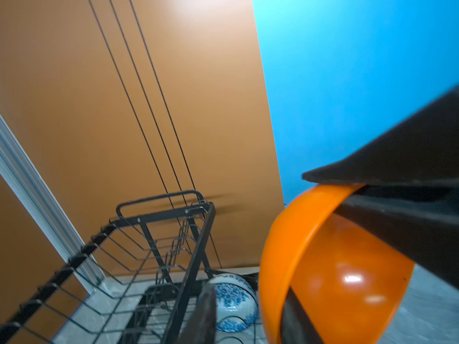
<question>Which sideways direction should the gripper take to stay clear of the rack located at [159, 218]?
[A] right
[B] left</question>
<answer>A</answer>
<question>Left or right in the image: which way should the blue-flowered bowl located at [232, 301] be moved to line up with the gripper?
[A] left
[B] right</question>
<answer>B</answer>
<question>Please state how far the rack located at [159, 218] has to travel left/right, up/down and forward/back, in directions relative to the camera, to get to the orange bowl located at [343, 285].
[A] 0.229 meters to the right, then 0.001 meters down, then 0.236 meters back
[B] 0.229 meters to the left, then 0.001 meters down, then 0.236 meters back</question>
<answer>A</answer>
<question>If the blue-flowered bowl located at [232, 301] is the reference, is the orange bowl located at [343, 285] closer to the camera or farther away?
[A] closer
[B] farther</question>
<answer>A</answer>
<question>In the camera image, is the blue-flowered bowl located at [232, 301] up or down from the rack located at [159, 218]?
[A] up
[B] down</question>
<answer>B</answer>
